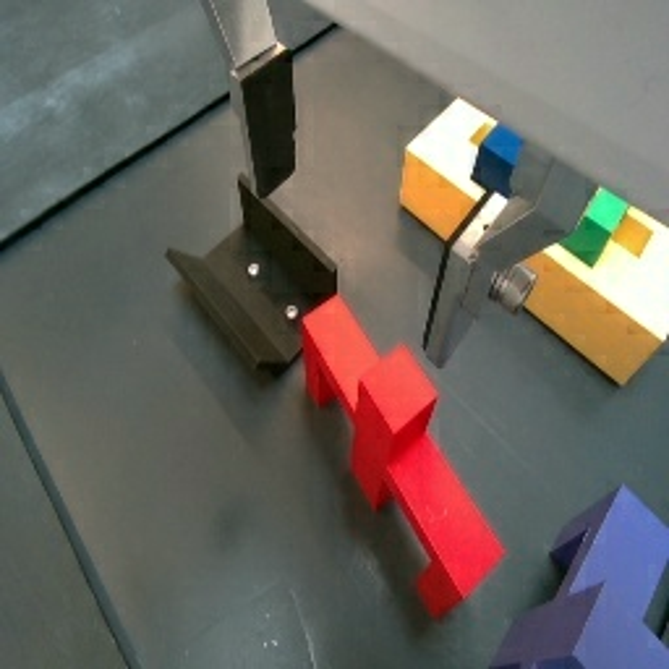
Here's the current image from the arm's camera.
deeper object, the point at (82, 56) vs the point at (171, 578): The point at (82, 56).
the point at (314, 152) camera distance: 45 centimeters.
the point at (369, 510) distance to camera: 29 centimeters.
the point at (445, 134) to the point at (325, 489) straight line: 27 centimeters.
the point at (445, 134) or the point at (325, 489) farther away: The point at (445, 134).
